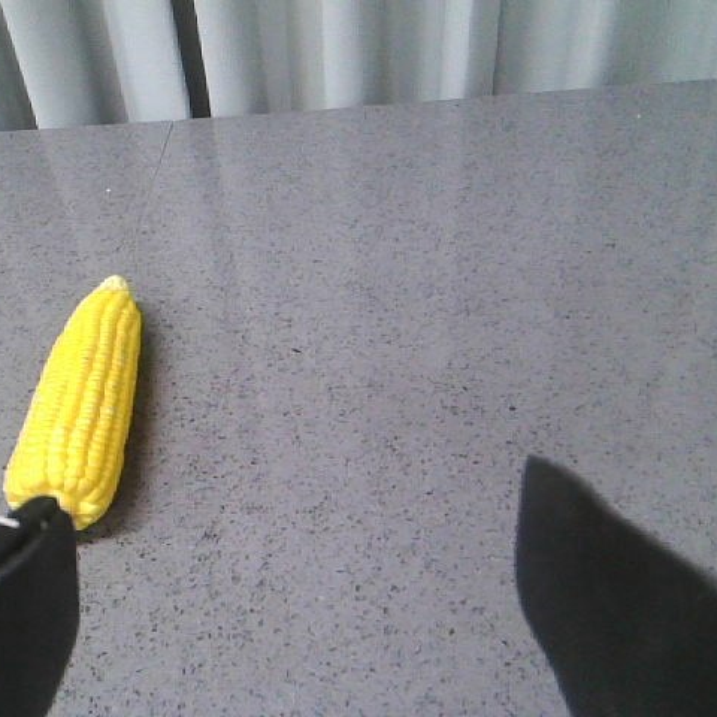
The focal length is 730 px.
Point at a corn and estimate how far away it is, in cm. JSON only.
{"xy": [70, 447], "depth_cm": 32.8}
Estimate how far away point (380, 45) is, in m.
0.69
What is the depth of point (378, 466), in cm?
36.5
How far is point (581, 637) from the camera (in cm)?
9.6
